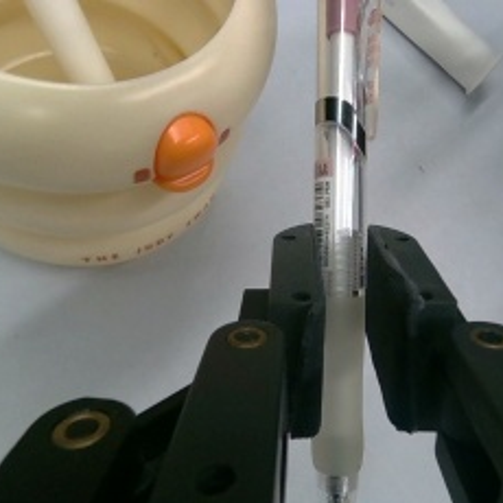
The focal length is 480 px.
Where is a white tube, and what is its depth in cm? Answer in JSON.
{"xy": [453, 38], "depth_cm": 25.0}
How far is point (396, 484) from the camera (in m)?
0.195
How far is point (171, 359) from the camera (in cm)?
17.6
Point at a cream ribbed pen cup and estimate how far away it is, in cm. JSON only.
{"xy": [75, 165], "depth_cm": 9.8}
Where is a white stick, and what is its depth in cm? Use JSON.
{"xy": [51, 22], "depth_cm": 11.9}
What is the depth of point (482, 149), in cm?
26.5
